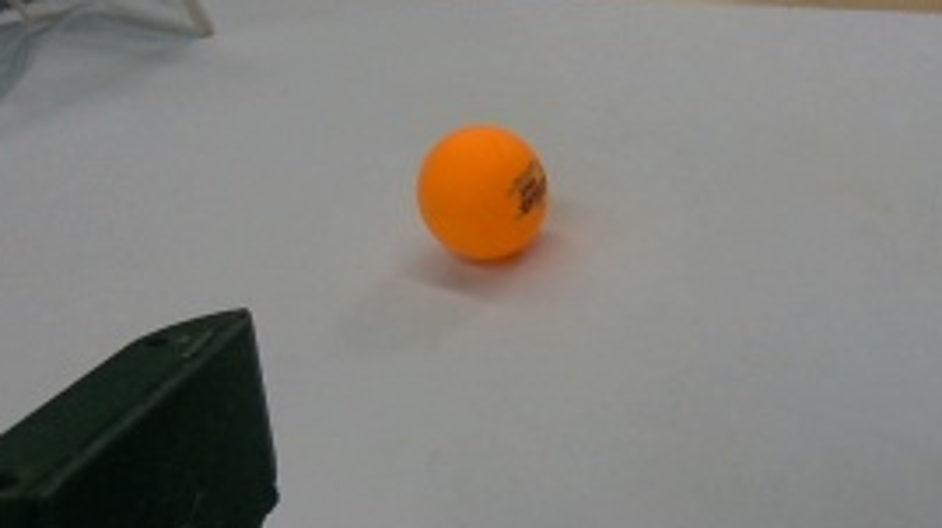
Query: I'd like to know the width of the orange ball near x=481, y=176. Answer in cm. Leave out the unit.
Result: 3.7
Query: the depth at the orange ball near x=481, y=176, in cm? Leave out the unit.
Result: 22.0
